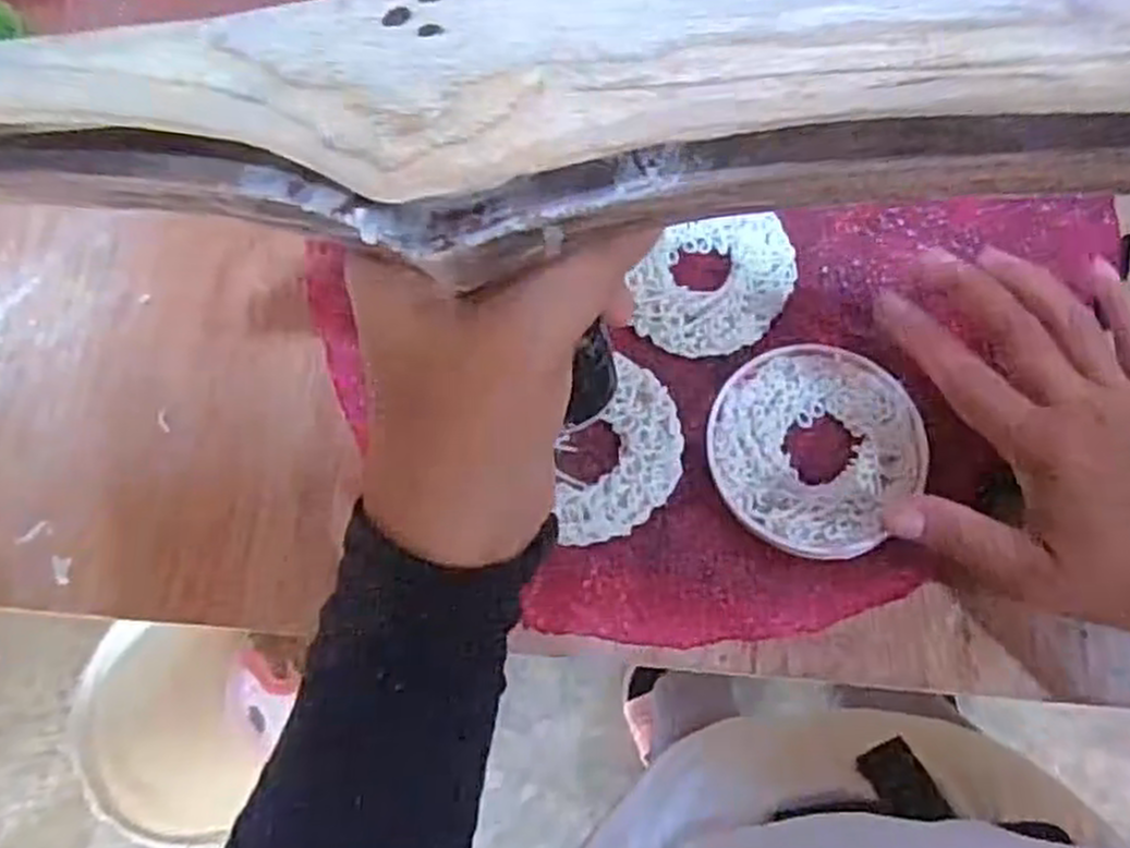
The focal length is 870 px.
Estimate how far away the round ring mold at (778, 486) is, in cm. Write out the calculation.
Endpoints: (706, 452), (928, 452)
True span ~ 9.1 cm
Span in the image = 928 - 706 = 222 px
Depth = focal length * true span / span in the image = 870 * 9.1 / 222 = 35.7 cm
